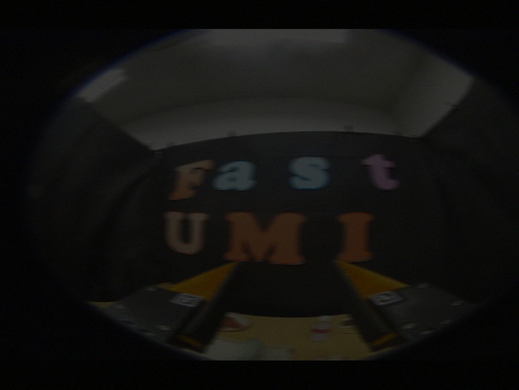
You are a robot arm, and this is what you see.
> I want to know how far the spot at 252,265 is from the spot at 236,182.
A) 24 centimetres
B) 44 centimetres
B
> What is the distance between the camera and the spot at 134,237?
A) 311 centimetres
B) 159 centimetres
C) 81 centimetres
C
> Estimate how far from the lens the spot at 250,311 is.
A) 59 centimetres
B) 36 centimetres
A
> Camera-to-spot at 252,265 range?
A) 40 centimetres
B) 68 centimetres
B
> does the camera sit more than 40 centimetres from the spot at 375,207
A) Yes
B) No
A
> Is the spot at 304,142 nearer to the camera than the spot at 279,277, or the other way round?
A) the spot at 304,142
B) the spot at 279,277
B
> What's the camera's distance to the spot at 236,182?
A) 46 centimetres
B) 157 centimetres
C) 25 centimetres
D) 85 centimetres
D
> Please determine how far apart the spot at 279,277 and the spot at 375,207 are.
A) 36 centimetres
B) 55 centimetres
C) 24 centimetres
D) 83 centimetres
B
